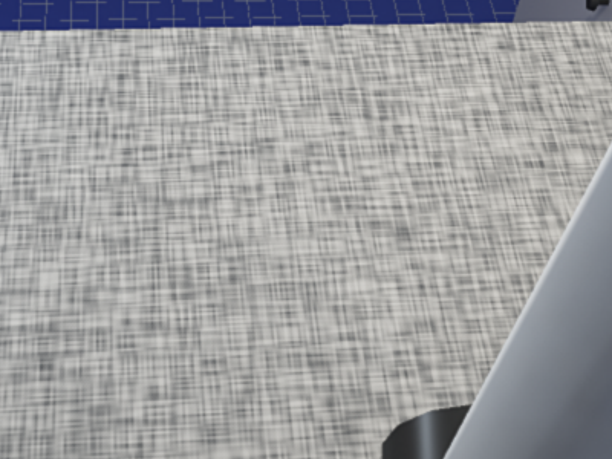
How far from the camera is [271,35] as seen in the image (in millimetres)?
925

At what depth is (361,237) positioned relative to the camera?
808 millimetres

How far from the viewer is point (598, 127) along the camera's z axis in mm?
894

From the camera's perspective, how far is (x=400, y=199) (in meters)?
0.833

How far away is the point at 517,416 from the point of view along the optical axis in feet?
1.369
